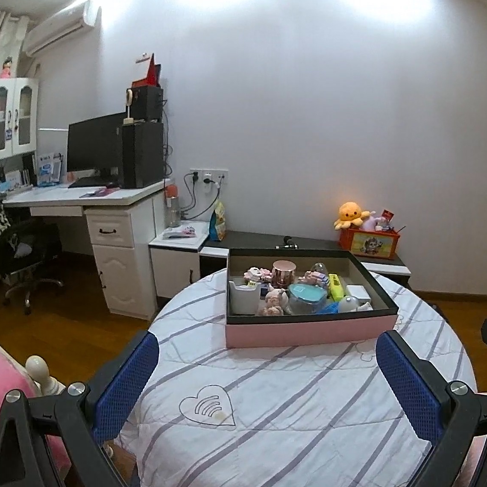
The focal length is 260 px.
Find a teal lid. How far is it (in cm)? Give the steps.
Pixel: (312, 294)
Endpoints: (288, 289), (325, 297)
Size in the image = √((325 − 288)² + (297 − 289)²) = 38 px
Physical size ≈ 6.7 cm
Depth = focal length × physical size ÷ size in the image = 260 × 6.7 ÷ 38 = 45.8 cm
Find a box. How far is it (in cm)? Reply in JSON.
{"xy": [246, 330], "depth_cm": 36.7}
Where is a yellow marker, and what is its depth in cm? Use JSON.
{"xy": [334, 292], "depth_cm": 50.3}
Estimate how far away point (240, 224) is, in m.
1.684
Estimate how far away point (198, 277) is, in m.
1.432
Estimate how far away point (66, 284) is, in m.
1.614
